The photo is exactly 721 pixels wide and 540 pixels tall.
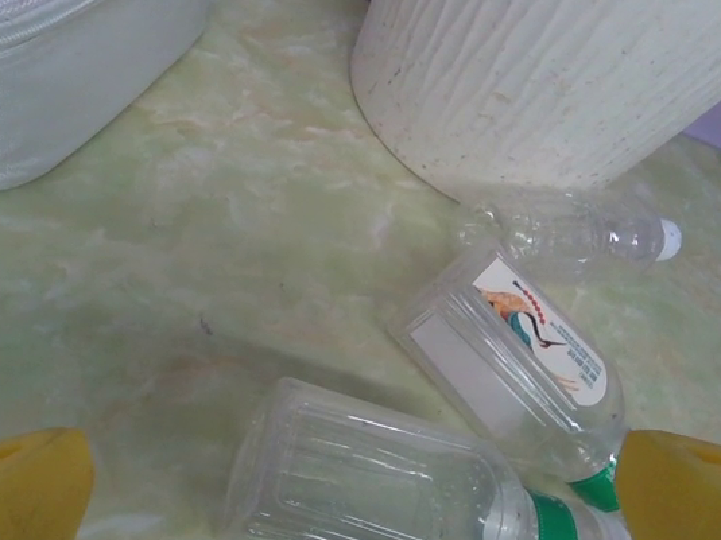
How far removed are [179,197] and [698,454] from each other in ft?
0.836

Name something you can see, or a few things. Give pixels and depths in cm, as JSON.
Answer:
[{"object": "green-banded bottle", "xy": [373, 481], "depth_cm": 19.1}, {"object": "labelled bottle", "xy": [515, 366], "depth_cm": 23.3}, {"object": "white-capped bottle", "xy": [569, 230], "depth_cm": 29.8}]

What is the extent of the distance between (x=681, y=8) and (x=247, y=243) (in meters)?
0.230

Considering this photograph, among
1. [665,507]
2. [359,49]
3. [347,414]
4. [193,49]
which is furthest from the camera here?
[359,49]

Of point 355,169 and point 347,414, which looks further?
point 355,169

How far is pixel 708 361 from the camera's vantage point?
37.6cm

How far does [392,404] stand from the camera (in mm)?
264

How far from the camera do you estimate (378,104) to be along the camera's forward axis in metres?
0.352

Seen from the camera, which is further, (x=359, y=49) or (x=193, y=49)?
(x=359, y=49)

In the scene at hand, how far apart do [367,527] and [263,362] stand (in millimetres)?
92

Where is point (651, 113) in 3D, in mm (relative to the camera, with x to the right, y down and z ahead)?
(158, -85, 287)

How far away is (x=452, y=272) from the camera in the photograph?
9.73 inches

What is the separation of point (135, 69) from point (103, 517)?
0.217 metres

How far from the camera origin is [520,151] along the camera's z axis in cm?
31.4

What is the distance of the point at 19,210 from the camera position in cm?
24.0

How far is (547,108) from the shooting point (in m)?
0.286

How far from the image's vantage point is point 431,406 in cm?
27.2

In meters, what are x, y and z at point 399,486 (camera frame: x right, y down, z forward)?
(0.014, 0.079, 0.194)
